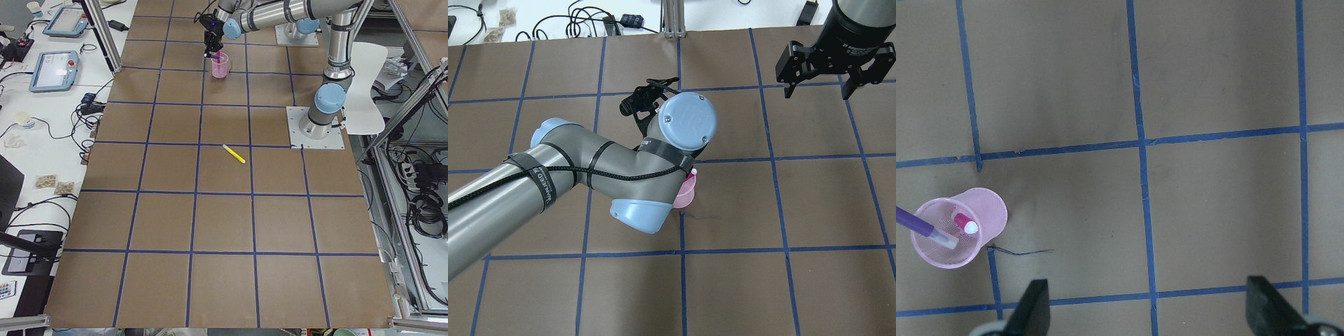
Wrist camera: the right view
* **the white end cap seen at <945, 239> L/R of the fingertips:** Left.
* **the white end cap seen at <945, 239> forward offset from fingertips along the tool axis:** 9.3 in.
